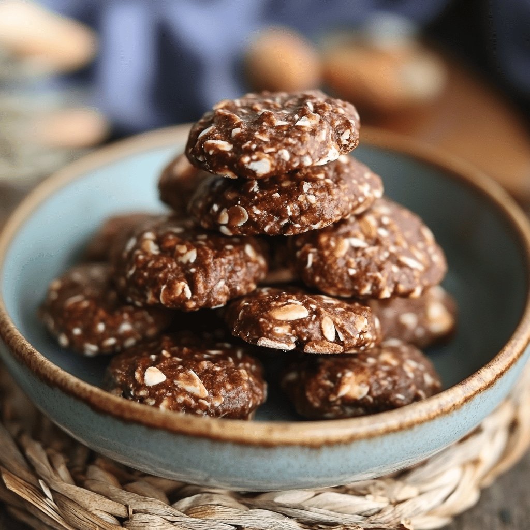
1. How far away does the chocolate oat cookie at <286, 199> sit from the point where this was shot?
26.7 cm.
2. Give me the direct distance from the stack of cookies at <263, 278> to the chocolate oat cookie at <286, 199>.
3.2 cm.
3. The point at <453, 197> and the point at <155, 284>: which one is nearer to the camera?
The point at <155, 284>.
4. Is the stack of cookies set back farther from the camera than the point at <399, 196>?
No.
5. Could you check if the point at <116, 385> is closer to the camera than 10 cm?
No.
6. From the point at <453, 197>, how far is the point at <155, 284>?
13.7 cm.
